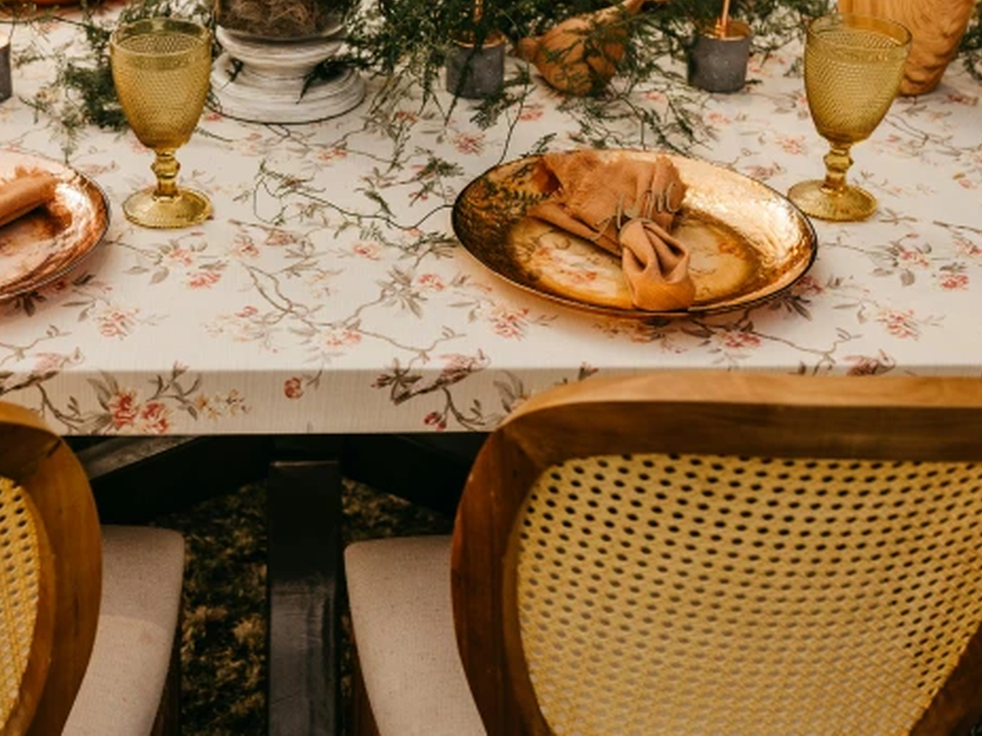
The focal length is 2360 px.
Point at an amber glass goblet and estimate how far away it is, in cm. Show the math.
Position in the image: (847, 102)
Opposite edges: (828, 221), (862, 15)
Size in pixels = √((862 − 828)² + (221 − 15)²) = 209 px
Real size ≈ 18.2 cm
Depth = focal length × real size / size in pixels = 2360 × 18.2 / 209 = 205.5 cm
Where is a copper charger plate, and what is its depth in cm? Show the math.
Position in the image: (593, 282)
Opposite edges: (458, 235), (813, 248)
Size in pixels = √((813 − 458)² + (248 − 235)²) = 355 px
Real size ≈ 30.5 cm
Depth = focal length × real size / size in pixels = 2360 × 30.5 / 355 = 202.8 cm
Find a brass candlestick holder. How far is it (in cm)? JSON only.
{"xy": [494, 47], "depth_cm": 230.1}
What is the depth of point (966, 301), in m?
1.95
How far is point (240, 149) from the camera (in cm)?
221.8
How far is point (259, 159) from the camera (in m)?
2.20
